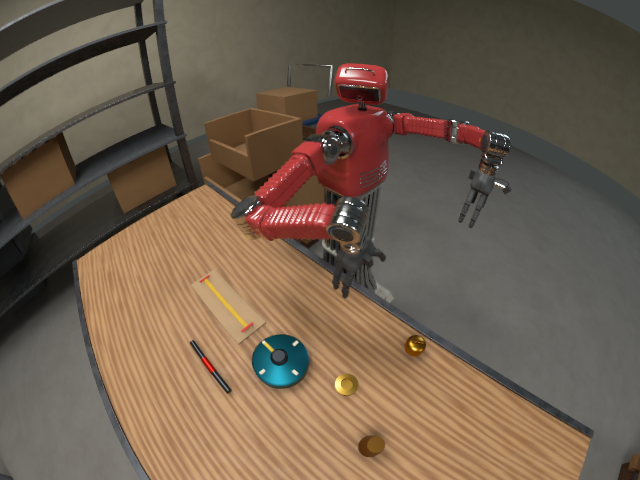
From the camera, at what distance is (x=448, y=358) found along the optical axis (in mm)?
713

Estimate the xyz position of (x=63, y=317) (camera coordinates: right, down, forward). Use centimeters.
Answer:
(-249.6, 75.4, 160.3)

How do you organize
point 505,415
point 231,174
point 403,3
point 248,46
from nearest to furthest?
point 505,415 → point 231,174 → point 248,46 → point 403,3

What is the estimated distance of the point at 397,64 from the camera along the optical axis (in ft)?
26.446

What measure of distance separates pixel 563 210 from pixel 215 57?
6.821m

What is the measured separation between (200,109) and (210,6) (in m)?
2.210

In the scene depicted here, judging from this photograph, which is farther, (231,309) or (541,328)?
(541,328)

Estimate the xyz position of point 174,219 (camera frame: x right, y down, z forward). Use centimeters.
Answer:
(-78.4, -11.0, 126.5)

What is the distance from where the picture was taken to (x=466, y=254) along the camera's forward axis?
222.4 cm

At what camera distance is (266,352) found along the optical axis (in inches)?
28.18

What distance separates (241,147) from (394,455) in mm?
2438

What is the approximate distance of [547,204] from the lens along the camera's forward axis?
2941mm

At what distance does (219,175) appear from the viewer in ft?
8.072

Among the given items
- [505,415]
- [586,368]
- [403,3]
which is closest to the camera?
[505,415]

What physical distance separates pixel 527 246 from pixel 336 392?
2803mm

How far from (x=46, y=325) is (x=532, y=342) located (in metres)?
4.416

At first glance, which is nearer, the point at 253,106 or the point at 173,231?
the point at 173,231

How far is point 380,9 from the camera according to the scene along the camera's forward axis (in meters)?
6.289

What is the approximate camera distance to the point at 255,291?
0.931 meters

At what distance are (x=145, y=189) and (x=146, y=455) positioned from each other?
7.340 ft

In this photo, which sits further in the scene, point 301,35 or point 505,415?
point 301,35

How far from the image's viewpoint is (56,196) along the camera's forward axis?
137.4cm

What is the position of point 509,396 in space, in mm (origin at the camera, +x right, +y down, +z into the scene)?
(605, 500, 579)
